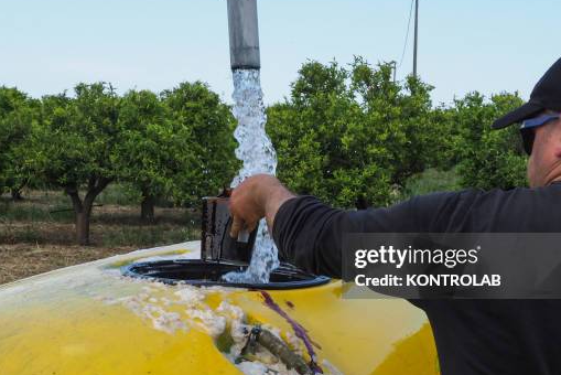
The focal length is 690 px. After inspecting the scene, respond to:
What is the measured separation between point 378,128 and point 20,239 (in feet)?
25.4

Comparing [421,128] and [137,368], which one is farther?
[421,128]

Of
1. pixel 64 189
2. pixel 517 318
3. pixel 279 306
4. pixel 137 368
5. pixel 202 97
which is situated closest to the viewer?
pixel 517 318

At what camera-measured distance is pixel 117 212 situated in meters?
20.1

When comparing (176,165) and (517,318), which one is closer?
(517,318)

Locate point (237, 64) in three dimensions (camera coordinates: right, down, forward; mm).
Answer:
(-166, -476, 2667)

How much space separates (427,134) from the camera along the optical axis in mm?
15441

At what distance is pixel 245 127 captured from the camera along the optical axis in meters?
2.77

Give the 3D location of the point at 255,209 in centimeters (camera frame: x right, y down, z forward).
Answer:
(-7, 6, 178)

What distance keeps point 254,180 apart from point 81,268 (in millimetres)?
1379

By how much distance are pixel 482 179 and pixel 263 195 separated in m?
14.3

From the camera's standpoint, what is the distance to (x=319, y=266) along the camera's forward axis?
146cm

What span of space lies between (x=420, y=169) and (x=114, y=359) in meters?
14.6

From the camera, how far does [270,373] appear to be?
1955mm

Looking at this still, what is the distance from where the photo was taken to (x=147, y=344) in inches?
73.6

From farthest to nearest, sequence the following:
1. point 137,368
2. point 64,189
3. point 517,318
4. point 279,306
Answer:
point 64,189 > point 279,306 > point 137,368 > point 517,318

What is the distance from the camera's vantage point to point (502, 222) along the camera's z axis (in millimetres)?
1317

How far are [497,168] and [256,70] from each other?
1332 centimetres

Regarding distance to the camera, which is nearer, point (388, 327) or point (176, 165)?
point (388, 327)

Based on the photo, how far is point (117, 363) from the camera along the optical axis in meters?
1.78

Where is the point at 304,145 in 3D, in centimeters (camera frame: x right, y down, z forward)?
(48, -84, 1370)

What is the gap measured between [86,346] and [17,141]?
17.1m

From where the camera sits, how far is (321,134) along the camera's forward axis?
14.2 m
